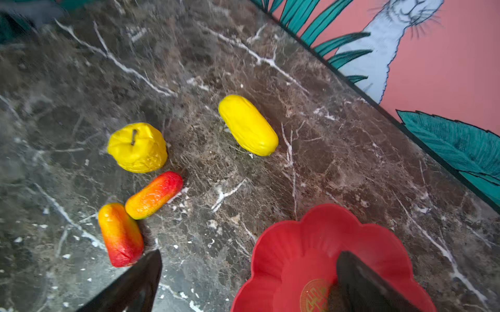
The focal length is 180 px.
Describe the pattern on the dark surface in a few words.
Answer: pale, marble-like veins
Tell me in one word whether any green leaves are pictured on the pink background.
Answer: Yes
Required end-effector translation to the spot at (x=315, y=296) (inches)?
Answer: 3.9 inches to the right, 7.6 inches down, 3.2 inches forward
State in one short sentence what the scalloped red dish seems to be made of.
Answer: It seems to be made of plastic.
